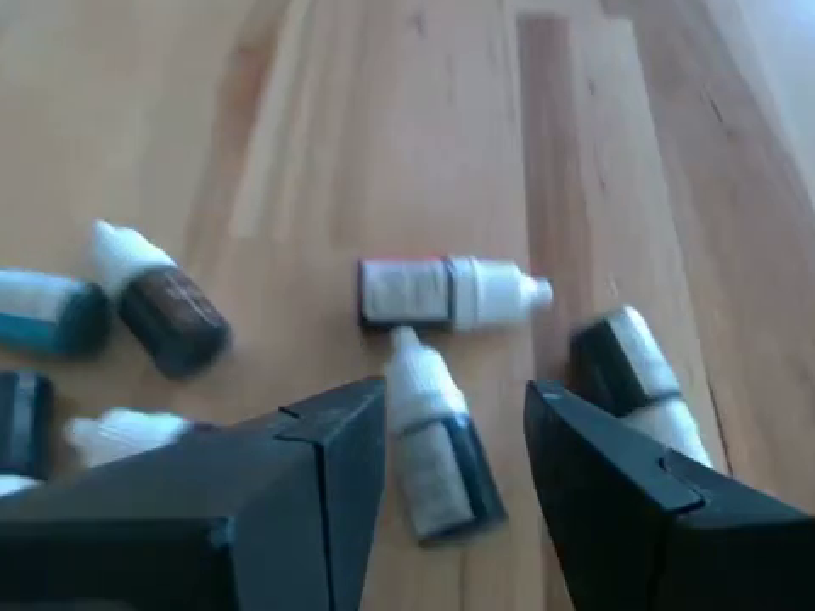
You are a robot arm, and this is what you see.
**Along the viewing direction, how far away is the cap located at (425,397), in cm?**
Somewhere near 12 cm.

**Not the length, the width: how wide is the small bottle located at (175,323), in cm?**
Approximately 2 cm.

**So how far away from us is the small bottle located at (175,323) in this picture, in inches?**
5 in, roughly.

